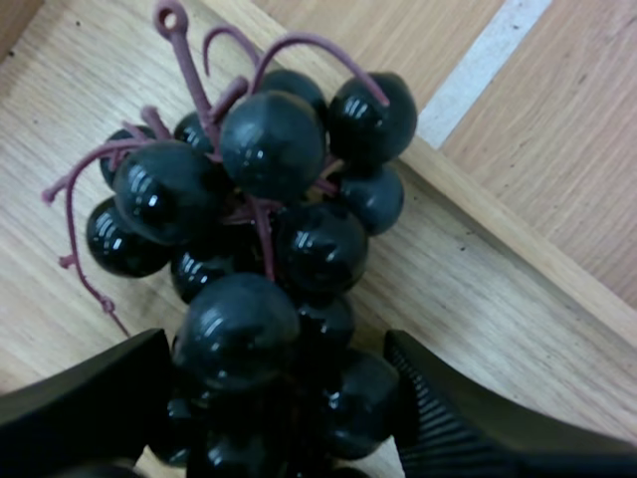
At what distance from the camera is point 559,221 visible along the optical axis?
126 mm

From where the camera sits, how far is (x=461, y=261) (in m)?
0.12

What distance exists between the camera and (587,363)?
0.394 ft

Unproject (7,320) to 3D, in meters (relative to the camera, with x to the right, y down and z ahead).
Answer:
(-0.107, 0.027, 0.131)

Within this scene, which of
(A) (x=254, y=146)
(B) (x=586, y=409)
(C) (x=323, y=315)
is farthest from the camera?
(B) (x=586, y=409)

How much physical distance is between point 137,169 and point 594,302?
11.8 centimetres

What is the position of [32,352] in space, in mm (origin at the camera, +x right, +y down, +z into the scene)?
(-99, 38, 131)

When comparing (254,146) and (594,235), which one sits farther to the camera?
(594,235)

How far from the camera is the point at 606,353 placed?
119 millimetres

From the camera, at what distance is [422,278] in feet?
0.40

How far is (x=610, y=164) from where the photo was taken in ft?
0.41

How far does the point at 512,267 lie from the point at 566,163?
4.0 cm

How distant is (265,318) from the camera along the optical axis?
0.07m

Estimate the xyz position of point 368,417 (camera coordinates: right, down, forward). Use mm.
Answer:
(10, 36, 79)

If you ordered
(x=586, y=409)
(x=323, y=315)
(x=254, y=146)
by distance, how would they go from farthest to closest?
(x=586, y=409)
(x=323, y=315)
(x=254, y=146)

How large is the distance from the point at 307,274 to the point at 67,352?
99mm

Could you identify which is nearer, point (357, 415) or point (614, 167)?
point (357, 415)

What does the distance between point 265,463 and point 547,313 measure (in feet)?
0.31

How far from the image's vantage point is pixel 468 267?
120 mm

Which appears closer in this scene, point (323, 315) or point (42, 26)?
point (323, 315)

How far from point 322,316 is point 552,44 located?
4.47 inches

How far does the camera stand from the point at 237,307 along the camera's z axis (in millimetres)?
66
